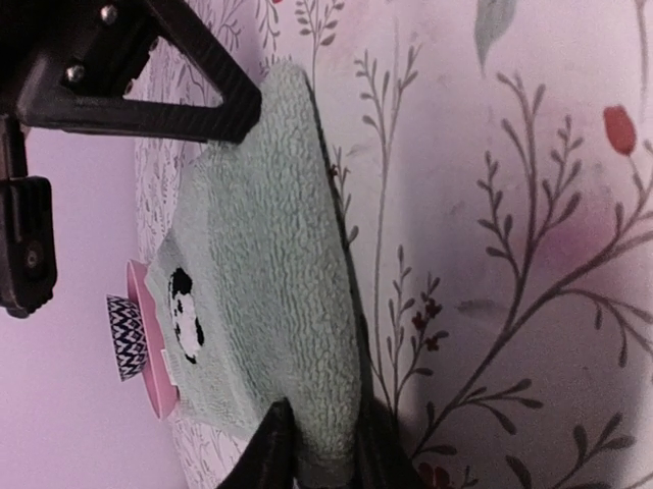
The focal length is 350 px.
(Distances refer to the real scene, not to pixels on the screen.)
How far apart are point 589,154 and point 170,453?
675mm

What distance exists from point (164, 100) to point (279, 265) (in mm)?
271

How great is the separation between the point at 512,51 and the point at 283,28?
9.3cm

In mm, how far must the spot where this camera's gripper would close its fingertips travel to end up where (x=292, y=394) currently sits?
11

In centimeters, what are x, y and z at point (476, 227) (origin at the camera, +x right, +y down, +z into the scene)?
(3.0, -0.2, 6.5)

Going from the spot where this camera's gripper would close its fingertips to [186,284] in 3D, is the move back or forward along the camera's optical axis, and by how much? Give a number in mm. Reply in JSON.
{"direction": "forward", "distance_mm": 89}

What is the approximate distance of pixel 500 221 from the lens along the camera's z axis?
0.198ft

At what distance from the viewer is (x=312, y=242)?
0.319 ft

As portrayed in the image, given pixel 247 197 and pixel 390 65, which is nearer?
pixel 390 65

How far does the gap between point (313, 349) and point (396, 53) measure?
81mm

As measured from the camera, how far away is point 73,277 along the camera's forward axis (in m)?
0.441

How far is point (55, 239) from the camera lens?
42.8 centimetres

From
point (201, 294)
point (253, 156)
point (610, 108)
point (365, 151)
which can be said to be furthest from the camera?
point (201, 294)

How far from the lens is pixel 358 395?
0.089 meters

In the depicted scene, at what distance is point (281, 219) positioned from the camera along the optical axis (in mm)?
104

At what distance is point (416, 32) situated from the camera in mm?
70

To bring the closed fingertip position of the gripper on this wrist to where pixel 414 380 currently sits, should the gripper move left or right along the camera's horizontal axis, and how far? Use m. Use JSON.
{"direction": "right", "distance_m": 0.022}

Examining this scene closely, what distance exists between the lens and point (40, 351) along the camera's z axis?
393 millimetres

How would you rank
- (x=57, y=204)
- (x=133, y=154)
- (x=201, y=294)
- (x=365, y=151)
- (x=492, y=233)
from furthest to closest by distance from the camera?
1. (x=133, y=154)
2. (x=57, y=204)
3. (x=201, y=294)
4. (x=365, y=151)
5. (x=492, y=233)

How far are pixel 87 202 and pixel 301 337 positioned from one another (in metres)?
0.526

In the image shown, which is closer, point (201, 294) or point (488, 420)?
point (488, 420)

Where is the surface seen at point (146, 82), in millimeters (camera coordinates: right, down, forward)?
(-245, -218, 404)

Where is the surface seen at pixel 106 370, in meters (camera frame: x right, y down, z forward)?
(-0.347, 0.209, 0.455)

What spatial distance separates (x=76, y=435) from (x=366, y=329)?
0.595 metres

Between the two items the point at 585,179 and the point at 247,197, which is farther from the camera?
the point at 247,197

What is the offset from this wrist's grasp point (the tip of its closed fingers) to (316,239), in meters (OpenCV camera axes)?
(-0.002, -0.052, 0.003)

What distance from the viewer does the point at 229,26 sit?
15.9cm
